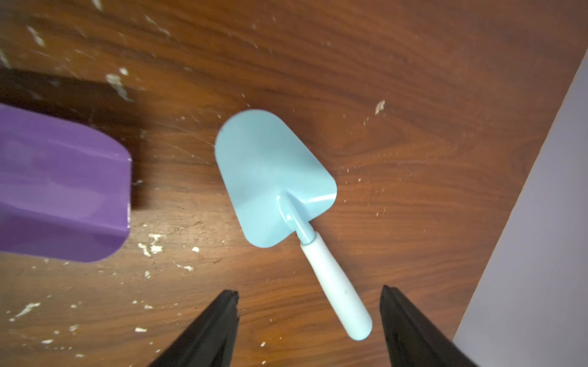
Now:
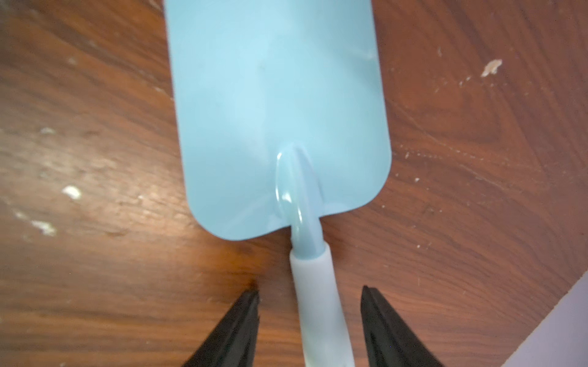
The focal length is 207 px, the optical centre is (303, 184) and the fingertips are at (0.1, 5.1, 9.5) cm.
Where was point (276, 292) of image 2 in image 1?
[301, 265]
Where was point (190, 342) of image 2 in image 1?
[264, 305]
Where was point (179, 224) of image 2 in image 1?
[242, 247]
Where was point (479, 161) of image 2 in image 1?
[396, 154]
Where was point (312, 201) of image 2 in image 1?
[301, 214]
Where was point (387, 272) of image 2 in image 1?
[363, 235]
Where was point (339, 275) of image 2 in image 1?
[332, 246]
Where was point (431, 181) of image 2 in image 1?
[369, 177]
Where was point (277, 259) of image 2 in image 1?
[295, 248]
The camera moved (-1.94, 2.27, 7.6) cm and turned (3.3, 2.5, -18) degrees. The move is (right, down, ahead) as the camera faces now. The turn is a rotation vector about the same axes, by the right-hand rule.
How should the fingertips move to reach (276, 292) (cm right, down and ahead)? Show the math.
Same point in image 1: (301, 265)
Lens distortion: small, but non-square pixels can throw off triangulation
Estimated depth ≈ 10.2 cm
Right of the camera ≈ -1.3 cm
Down from the camera ≈ 5.0 cm
Offset = (right, down, depth) - fingertips = (-1.3, 5.0, 10.2) - (0.1, 5.1, 9.5) = (-1.4, -0.1, 0.7) cm
Would closing now pinch that exact spot? maybe
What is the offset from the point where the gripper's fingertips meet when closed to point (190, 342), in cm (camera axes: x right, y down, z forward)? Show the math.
Same point in image 1: (264, 305)
Lens distortion: small, but non-square pixels can throw off triangulation
Estimated depth ≈ 9.7 cm
Right of the camera ≈ -5.3 cm
Down from the camera ≈ 6.9 cm
Offset = (right, down, depth) - fingertips = (-5.3, 6.9, 9.7) - (0.1, 5.1, 9.5) = (-5.4, 1.8, 0.2) cm
Would closing now pinch that exact spot? no
